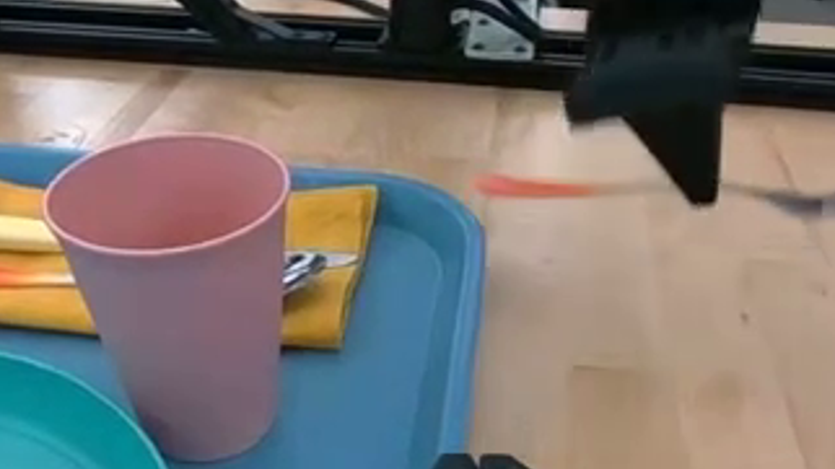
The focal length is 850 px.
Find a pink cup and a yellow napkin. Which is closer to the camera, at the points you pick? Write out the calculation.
Pink cup: at (164, 205), depth ≈ 30.5 cm
Yellow napkin: at (330, 213), depth ≈ 44.7 cm
Compare the depths: 30.5 < 44.7
Closer to the camera: pink cup
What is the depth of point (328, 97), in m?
0.615
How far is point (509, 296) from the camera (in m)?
0.428
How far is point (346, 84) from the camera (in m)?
0.636
